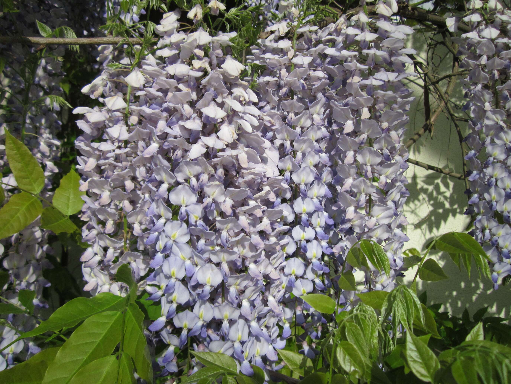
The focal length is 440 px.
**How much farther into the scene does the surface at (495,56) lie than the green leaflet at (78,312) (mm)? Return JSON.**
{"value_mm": 117}

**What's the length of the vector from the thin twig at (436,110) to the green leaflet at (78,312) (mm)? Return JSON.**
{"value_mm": 390}

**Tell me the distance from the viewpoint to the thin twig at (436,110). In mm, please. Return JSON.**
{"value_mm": 460}

